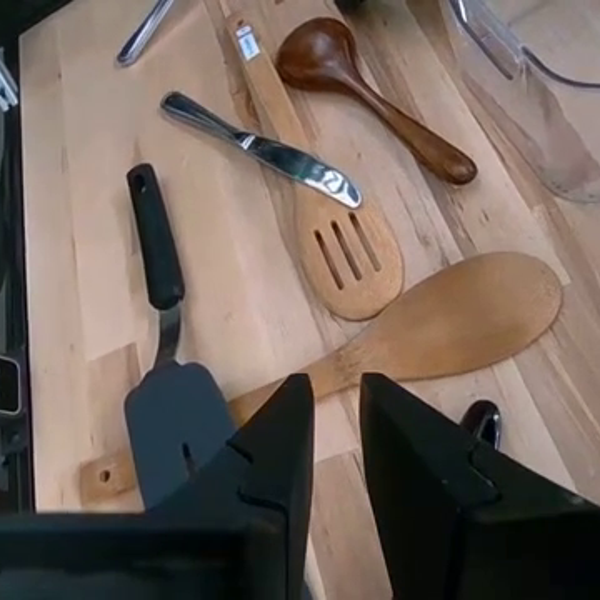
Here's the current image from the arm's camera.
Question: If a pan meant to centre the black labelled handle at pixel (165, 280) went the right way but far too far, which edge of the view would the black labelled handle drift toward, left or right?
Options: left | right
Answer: right

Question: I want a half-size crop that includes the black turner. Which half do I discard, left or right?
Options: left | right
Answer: right

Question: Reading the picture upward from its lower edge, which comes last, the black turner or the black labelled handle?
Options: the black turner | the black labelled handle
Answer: the black labelled handle

